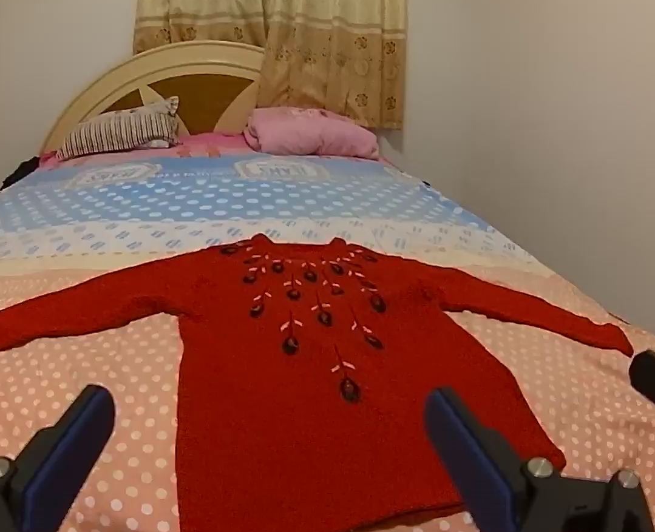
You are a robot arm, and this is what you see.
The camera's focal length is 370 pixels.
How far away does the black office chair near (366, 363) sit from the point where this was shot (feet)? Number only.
black office chair not found
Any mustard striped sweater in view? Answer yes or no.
no
I want to know how far the striped pillow is from the camera. In feet, please. Number only.
4.8
Checking: how far is the headboard near (132, 80) from pixel (264, 34) (feet)? Number only.
2.5
